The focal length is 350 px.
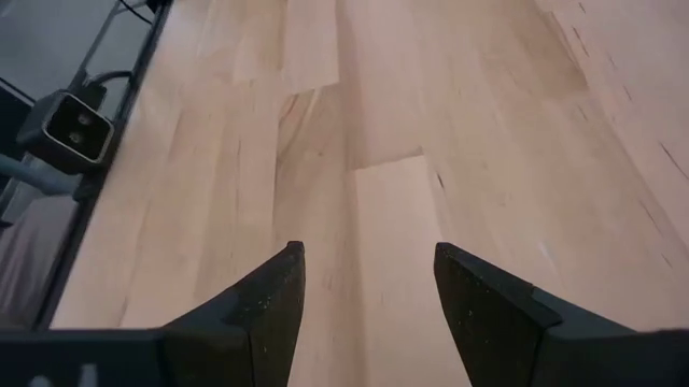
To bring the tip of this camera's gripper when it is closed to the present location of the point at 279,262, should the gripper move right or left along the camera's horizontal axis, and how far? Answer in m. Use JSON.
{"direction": "left", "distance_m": 0.027}

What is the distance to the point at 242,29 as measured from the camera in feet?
1.069

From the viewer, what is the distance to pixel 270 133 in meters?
0.243

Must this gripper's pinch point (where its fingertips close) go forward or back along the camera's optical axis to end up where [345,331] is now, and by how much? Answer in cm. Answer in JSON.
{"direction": "forward", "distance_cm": 5.3}

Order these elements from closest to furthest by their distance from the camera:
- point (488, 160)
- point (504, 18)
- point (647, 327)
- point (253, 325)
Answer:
1. point (253, 325)
2. point (647, 327)
3. point (488, 160)
4. point (504, 18)

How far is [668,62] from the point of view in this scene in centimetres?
18.2

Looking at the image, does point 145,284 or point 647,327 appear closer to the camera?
point 647,327

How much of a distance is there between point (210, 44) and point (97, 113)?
11.7cm

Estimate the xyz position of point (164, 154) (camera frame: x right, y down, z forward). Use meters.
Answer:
(-0.136, -0.031, 0.267)

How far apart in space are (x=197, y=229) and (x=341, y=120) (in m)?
0.115

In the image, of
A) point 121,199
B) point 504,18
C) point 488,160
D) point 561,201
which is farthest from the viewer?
point 121,199

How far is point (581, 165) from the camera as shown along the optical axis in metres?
0.169

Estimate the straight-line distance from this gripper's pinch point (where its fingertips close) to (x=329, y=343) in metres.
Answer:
0.075

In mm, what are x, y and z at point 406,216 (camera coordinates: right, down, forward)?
(33, 12, 183)

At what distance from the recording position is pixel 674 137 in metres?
0.163

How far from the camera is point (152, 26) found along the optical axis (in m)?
0.387

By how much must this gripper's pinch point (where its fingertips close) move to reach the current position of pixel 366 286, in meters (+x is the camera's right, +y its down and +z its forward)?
(0.001, 0.026, 0.061)

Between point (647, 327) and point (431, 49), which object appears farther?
point (431, 49)

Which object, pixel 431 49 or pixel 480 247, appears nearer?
pixel 480 247

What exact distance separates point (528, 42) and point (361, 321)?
0.196 metres

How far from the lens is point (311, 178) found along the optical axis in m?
0.213

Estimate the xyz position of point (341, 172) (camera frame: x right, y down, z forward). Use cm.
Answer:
(0.0, -1.3, 20.9)

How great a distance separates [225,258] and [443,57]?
0.188 m

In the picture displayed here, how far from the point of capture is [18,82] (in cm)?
230.0

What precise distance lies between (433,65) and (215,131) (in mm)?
163

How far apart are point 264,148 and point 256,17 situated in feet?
0.545

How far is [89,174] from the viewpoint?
274mm
